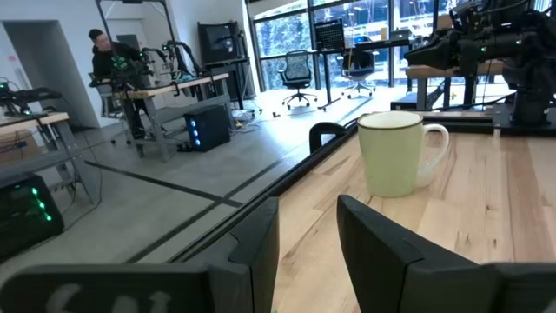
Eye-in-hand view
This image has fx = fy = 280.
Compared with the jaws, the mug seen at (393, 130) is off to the right.
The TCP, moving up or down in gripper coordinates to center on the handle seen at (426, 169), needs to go 12.5 centimeters down.
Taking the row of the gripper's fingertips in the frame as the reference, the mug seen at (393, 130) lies above it.
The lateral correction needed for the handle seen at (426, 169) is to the right.
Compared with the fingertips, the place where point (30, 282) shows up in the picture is lower.
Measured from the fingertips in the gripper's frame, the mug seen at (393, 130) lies 14.5 centimeters right, 4.1 centimeters down and 28.5 centimeters forward.
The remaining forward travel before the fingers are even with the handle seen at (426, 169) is 35.0 centimeters.
